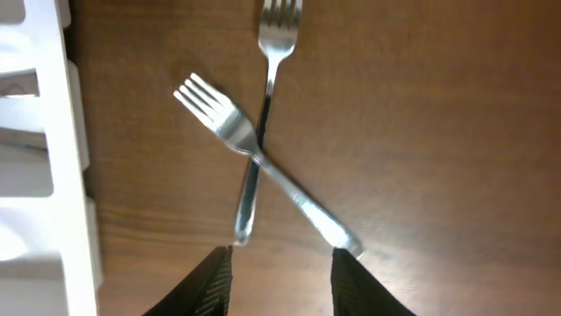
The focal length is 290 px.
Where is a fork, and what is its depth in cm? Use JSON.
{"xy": [209, 104], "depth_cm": 21.3}
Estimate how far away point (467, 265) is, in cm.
23.6
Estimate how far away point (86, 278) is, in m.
0.185
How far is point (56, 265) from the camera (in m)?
0.238
